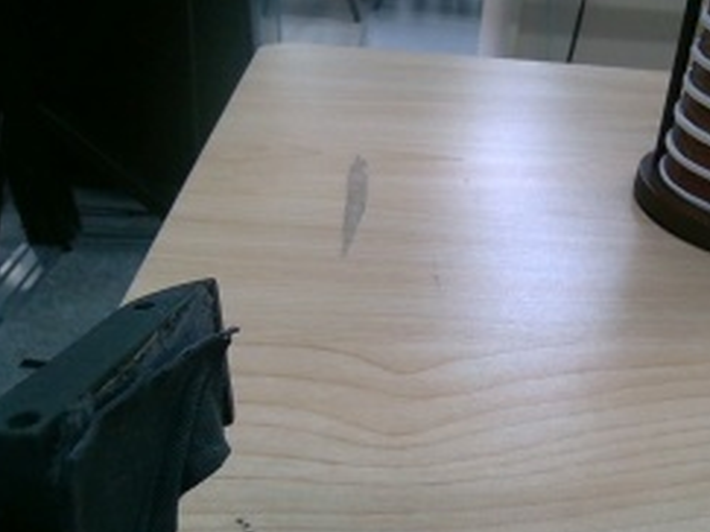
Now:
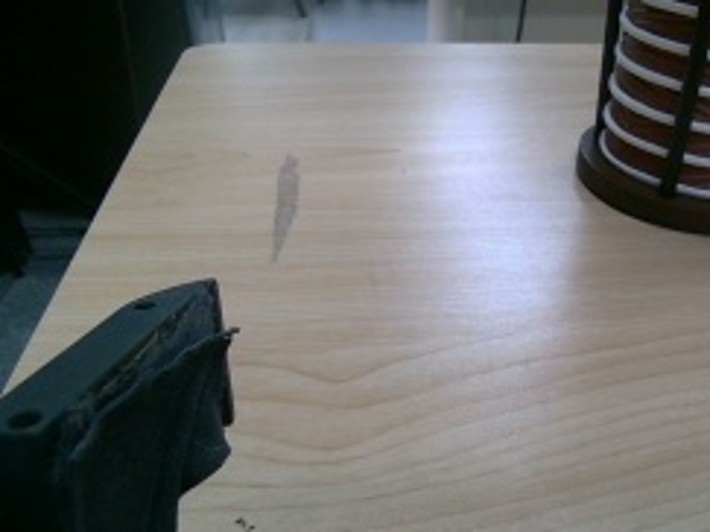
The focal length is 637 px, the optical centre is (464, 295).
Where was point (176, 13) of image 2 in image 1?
[241, 10]
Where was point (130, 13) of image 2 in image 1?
[196, 6]
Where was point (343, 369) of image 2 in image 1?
[407, 362]
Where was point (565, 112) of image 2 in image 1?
[621, 135]
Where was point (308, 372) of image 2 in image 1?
[374, 361]
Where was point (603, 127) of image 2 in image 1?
[664, 152]
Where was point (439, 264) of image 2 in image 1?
[499, 271]
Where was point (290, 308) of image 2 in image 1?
[358, 300]
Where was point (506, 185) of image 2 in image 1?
[565, 201]
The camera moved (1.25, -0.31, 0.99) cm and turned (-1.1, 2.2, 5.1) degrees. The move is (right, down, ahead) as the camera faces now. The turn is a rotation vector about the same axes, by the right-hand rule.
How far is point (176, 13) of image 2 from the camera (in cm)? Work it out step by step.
Same point in image 1: (241, 10)
Lens distortion: small
Corrected for the turn = (241, 10) rotated by (1.1, -2.2, -5.1) degrees = (185, 13)
Parallax in x = 185 − 176 = 9 px, too small to triangulate
Depth by eye ≈ 127.2 cm
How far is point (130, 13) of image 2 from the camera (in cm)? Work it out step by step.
Same point in image 1: (196, 6)
Lens distortion: small
Corrected for the turn = (196, 6) rotated by (1.1, -2.2, -5.1) degrees = (138, 13)
Parallax in x = 138 − 130 = 8 px, too small to triangulate
Depth by eye ≈ 115.0 cm
